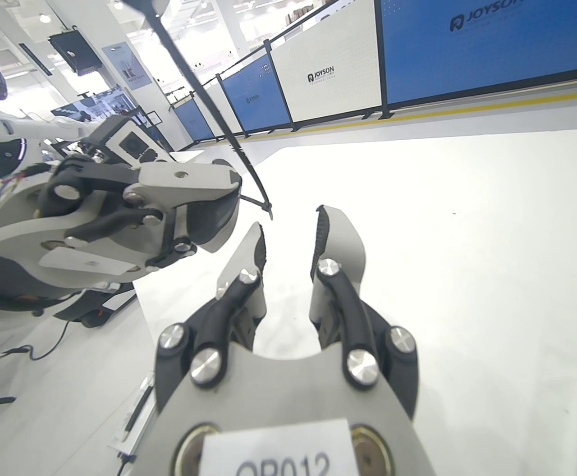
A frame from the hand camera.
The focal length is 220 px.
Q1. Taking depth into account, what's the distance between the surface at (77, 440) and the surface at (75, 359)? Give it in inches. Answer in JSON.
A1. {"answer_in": 22.5}

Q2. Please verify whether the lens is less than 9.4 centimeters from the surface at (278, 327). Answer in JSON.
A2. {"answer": false}

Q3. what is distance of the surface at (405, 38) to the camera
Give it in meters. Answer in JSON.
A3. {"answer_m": 1.727}

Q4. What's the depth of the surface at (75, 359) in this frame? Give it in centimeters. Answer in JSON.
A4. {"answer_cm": 128.2}

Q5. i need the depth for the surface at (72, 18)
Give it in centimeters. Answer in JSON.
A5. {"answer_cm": 279.7}

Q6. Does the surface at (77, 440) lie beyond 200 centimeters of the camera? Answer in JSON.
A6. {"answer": false}

